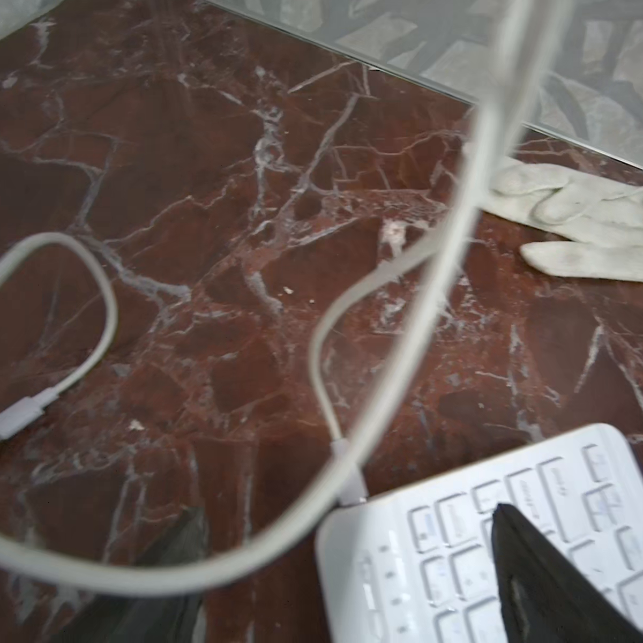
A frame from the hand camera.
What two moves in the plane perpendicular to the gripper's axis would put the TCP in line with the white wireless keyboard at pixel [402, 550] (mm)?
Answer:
Right: 20 mm / down: 43 mm.
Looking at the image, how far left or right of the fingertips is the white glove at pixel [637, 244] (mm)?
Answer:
Right: 223 mm.
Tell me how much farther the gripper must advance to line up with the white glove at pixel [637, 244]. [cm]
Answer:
Approximately 20.8 cm.
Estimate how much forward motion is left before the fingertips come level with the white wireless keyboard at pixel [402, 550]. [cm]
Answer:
Approximately 2.1 cm.
